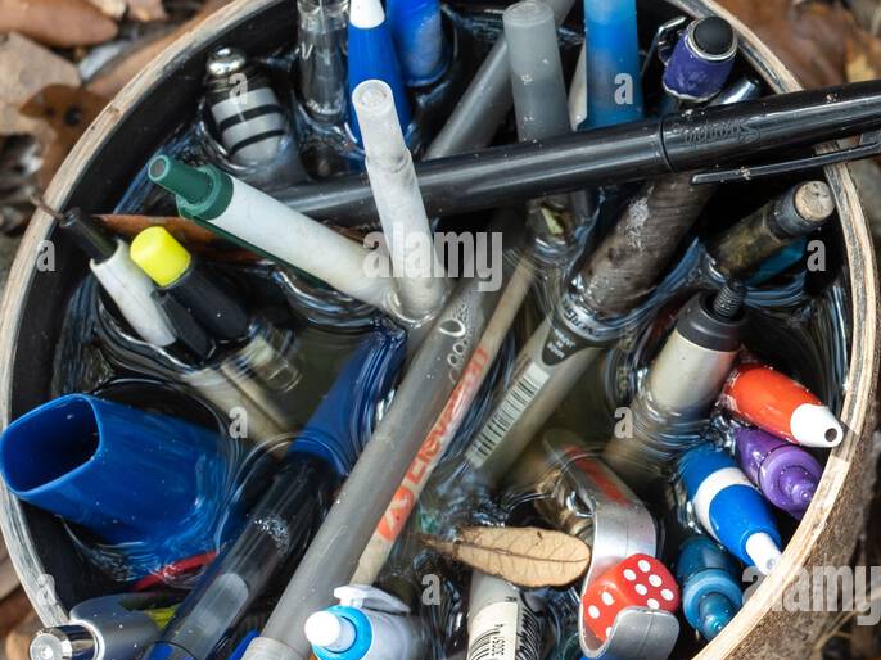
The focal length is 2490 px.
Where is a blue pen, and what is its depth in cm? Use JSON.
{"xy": [218, 601], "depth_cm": 48.8}
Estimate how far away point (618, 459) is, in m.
0.517
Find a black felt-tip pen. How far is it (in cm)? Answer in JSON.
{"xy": [646, 152], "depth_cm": 47.4}
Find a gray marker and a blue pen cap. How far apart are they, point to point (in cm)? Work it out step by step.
Gray marker: pixel (316, 583), depth ~ 48.5 cm
Blue pen cap: pixel (116, 471), depth ~ 48.2 cm
Gap across the image ~ 4.4 cm
Depth gap = 48.5 - 48.2 = 0.3 cm
Straight-line distance = sqrt(gap across the image**2 + depth gap**2) = sqrt(4.4**2 + 0.3**2) = 4.4 cm
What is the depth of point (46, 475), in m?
0.485
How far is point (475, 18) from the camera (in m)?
0.535
